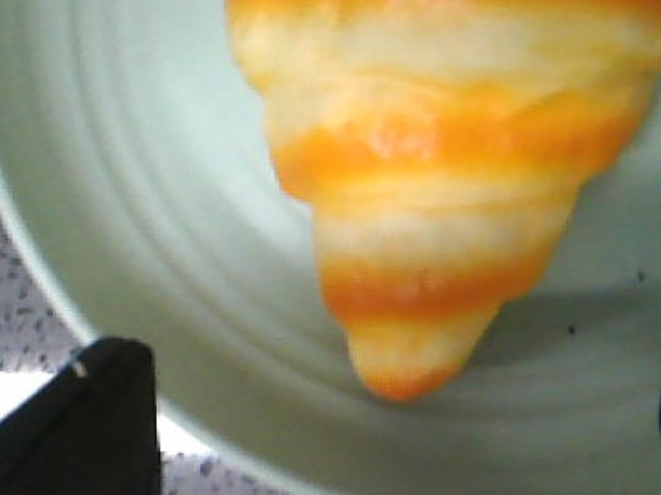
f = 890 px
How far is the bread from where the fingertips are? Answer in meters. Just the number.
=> 0.058
